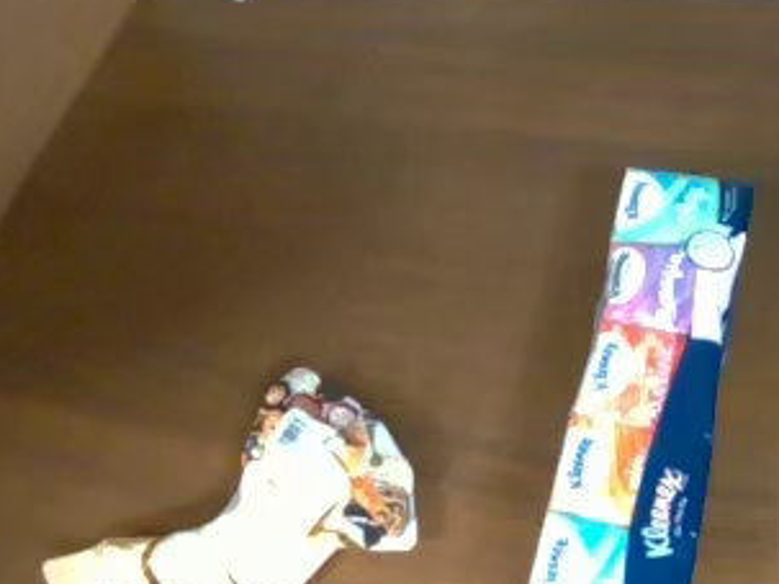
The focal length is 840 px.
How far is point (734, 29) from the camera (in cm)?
60.2
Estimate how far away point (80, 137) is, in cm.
69.6
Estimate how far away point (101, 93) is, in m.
0.72
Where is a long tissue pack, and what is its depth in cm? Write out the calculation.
Pixel: (610, 580)
Opposite edges: (578, 395), (714, 424)
Size in the image = √((714 − 578)² + (424 − 395)²) = 139 px
Actual size ≈ 7.0 cm
Depth = focal length × actual size ÷ size in the image = 840 × 7.0 ÷ 139 = 42.3 cm
